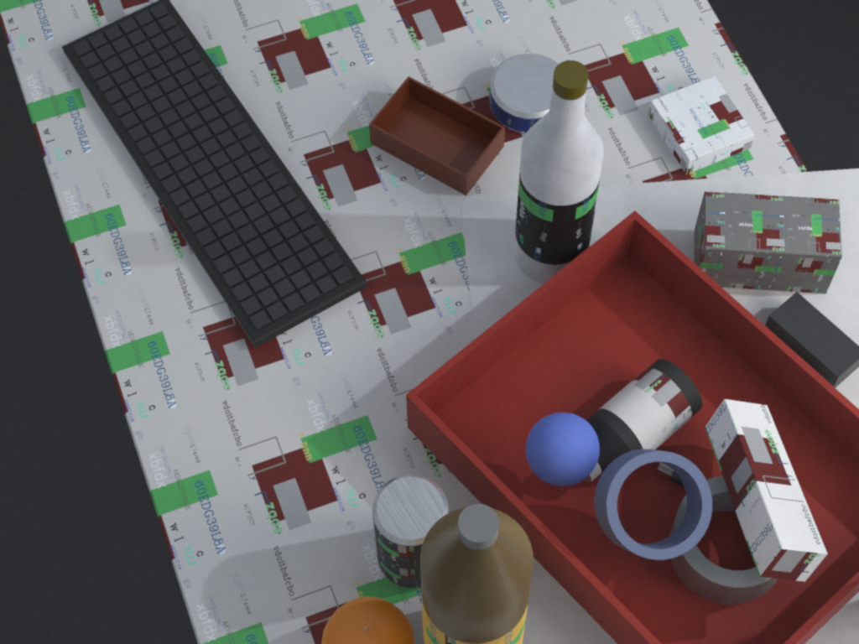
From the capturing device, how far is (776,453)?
1.43m

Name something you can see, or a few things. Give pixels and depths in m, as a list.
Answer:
- can (522, 90): 1.688 m

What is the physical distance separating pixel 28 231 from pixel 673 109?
1347 millimetres

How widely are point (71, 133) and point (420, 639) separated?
67.1 cm

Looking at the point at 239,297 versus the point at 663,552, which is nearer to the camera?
the point at 663,552

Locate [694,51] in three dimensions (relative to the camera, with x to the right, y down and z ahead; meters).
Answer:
(0.291, -0.297, 1.754)

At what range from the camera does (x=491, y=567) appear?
3.910ft

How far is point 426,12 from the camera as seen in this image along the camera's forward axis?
1782mm

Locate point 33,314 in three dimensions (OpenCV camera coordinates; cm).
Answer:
(-64.3, -1.2, 258.7)

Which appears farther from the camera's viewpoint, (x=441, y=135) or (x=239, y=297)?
(x=441, y=135)

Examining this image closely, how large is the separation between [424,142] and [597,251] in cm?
25.3

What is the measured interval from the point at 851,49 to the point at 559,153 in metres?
1.56

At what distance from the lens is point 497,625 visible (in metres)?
1.25

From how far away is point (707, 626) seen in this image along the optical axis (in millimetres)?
1445

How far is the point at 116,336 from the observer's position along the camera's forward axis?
159.4cm

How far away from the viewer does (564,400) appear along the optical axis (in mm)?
1553

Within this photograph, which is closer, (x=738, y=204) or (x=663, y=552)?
(x=663, y=552)

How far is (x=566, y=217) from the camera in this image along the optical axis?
1.50m
